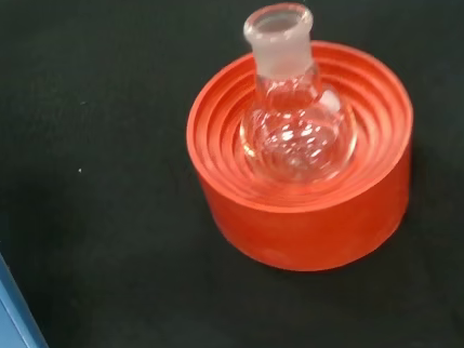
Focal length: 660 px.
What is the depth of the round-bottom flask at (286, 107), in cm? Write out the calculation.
Actual span ≈ 7.6 cm
Edges: (253, 13), (313, 181)
Span in the image = √((313 - 253)² + (181 - 13)²) = 178 px
Distance = focal length · actual span / span in the image = 660 · 7.6 / 178 = 28.2 cm
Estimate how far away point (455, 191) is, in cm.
30.1
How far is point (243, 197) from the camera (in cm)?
27.1
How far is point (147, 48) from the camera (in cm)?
39.9
